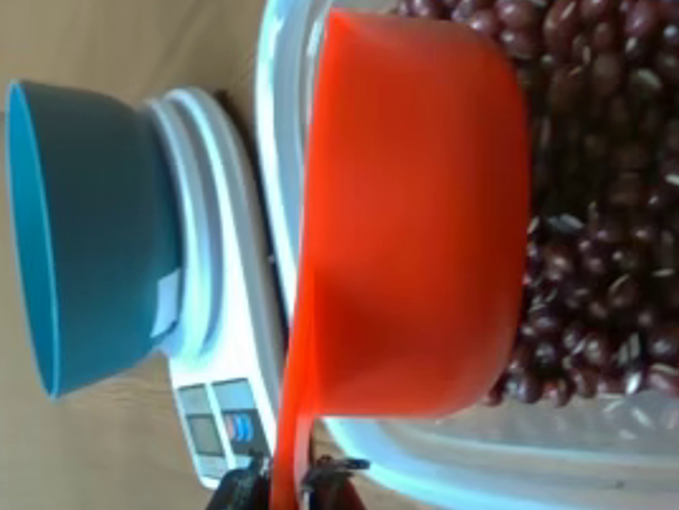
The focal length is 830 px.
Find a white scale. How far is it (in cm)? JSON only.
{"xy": [226, 338], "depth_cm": 40.8}
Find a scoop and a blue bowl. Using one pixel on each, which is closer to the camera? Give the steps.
Scoop: at (406, 308), depth ≈ 9.6 cm
Blue bowl: at (92, 186), depth ≈ 36.9 cm
Comparison: 9.6 < 36.9
Answer: scoop
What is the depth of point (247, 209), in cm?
39.2
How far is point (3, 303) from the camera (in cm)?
114.9
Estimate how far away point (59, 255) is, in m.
0.356
